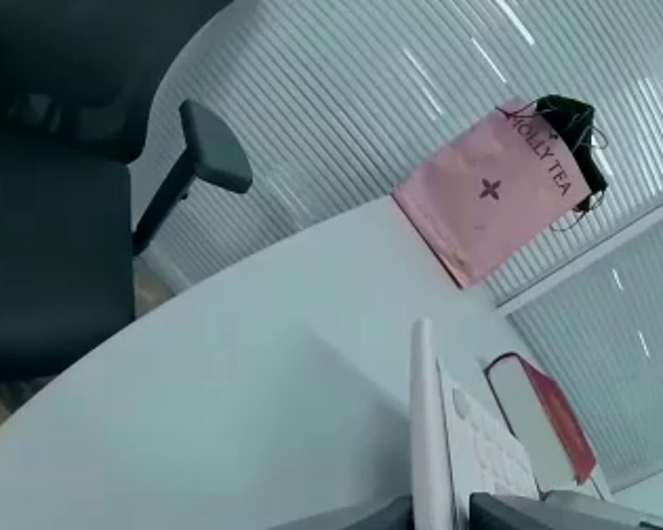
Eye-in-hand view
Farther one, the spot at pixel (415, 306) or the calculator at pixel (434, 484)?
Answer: the spot at pixel (415, 306)
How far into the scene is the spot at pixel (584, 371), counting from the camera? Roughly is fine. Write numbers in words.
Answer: seven hundred fifteen millimetres
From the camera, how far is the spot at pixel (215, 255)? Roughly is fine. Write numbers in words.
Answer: one thousand eleven millimetres
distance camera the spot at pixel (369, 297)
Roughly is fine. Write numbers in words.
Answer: two hundred sixty-three millimetres
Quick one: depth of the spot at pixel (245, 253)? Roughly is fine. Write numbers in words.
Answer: nine hundred seventy-eight millimetres
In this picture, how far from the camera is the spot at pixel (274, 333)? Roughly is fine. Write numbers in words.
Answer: one hundred sixty-five millimetres
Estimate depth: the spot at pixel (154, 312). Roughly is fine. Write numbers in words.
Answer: one hundred twenty-eight millimetres
